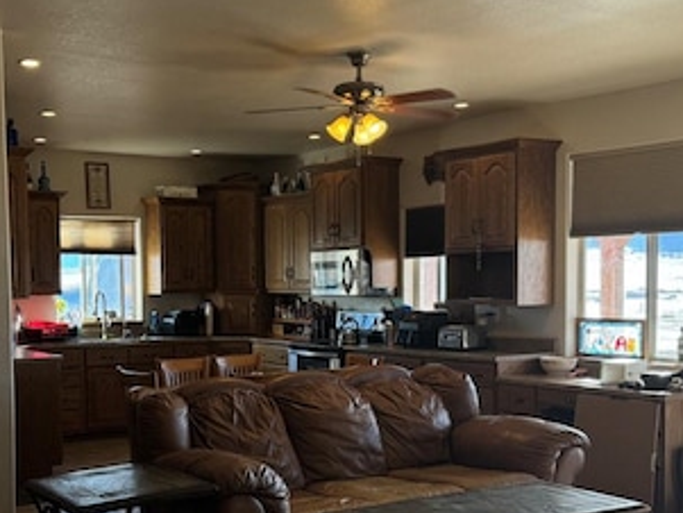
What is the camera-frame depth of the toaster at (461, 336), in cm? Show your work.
Edges: (437, 337), (485, 337)
Actual span parallel to the image plane ≈ 36.1 cm
Span in pixels = 485 - 437 = 48 px
Focal length ≈ 990 px
Depth = focal length * actual span / span in pixels = 990 * 36.1 / 48 = 744.6 cm
